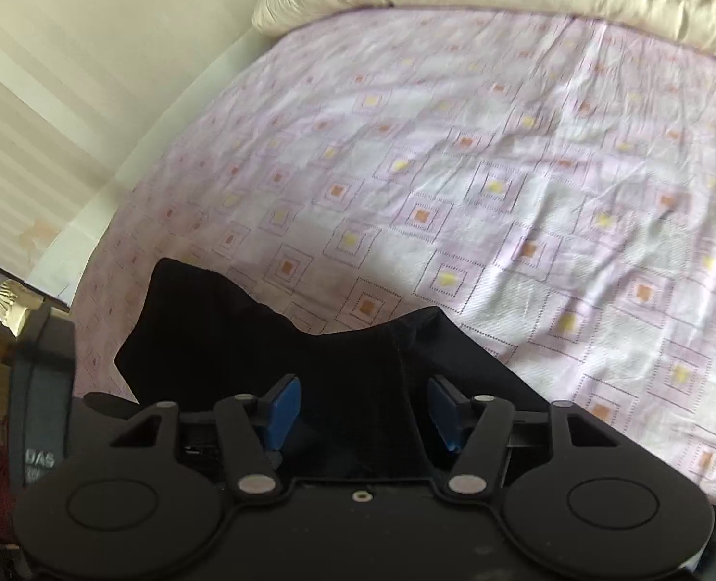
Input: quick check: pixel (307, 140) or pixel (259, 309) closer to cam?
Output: pixel (259, 309)
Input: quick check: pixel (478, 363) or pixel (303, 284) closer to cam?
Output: pixel (478, 363)
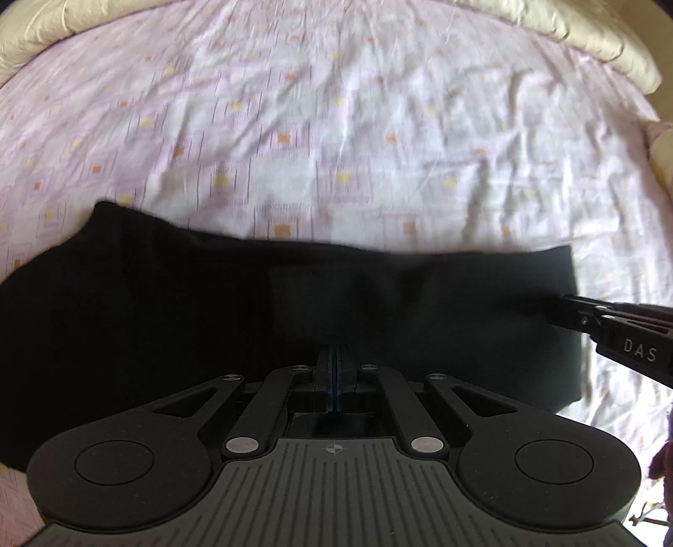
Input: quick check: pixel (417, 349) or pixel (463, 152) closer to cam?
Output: pixel (417, 349)
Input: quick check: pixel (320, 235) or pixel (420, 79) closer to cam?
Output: pixel (320, 235)
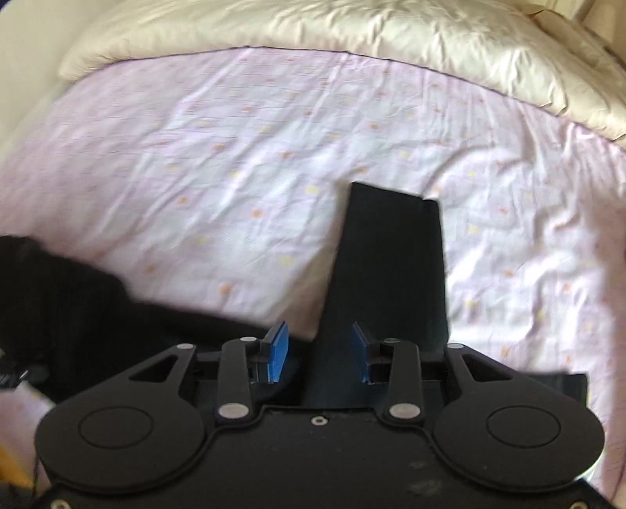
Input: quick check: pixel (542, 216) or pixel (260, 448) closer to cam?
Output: pixel (260, 448)
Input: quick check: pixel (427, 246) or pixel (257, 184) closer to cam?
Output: pixel (427, 246)
